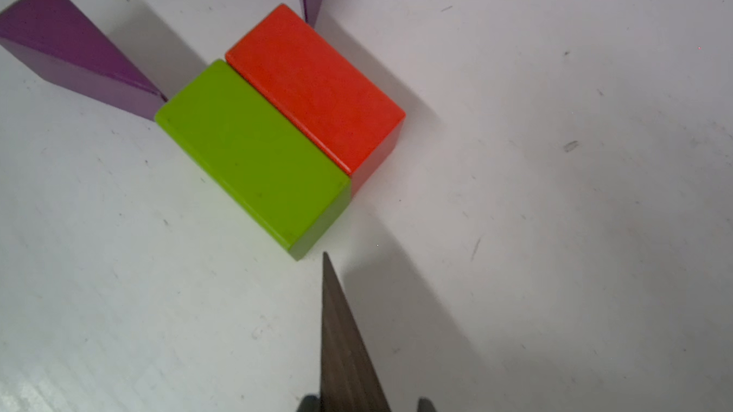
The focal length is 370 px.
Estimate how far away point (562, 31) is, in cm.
17.4
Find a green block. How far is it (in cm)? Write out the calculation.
Location: (228, 127)
Endpoints: (225, 189), (290, 122)
Apparent size = √((290 - 225)² + (189 - 122)²) = 93 px
Real size ≈ 2.9 cm
Distance = focal length · real size / apparent size = 370 · 2.9 / 93 = 11.5 cm
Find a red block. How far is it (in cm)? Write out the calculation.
Location: (304, 77)
Endpoints: (291, 121), (350, 64)
Apparent size = √((350 - 291)² + (121 - 64)²) = 82 px
Real size ≈ 2.8 cm
Distance = focal length · real size / apparent size = 370 · 2.8 / 82 = 12.6 cm
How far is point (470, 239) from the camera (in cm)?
14.6
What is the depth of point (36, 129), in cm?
14.2
